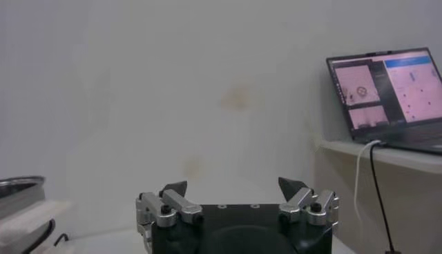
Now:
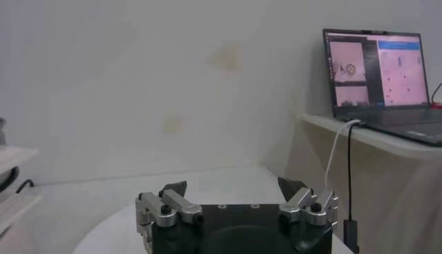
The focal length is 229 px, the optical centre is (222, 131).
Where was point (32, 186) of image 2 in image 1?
[66, 240]
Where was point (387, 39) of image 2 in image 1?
[394, 58]
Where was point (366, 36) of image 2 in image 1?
[371, 58]
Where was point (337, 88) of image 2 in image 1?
[351, 111]
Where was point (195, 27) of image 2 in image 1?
[204, 74]
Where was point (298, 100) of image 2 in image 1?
[314, 128]
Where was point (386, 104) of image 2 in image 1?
[407, 120]
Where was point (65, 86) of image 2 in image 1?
[94, 142]
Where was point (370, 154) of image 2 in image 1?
[403, 175]
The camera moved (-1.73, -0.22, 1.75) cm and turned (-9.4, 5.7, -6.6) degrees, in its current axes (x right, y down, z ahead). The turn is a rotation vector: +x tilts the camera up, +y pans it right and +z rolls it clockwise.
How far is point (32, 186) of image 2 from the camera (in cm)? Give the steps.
In image 1: (66, 240)
Lens distortion: small
With the camera's turn undone = (66, 240) rotated by (9.4, -5.7, 6.6) degrees = (31, 184)
Shift in y = 184 - 186 = -2 px, too small to triangulate
Estimated depth ≈ 57.1 cm
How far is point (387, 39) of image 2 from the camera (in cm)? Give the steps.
In image 1: (394, 58)
Lens distortion: small
With the camera's turn undone = (394, 58) rotated by (9.4, -5.7, 6.6) degrees = (379, 40)
Shift in x = 379 - 387 = -8 px, too small to triangulate
Estimated depth ≈ 74.0 cm
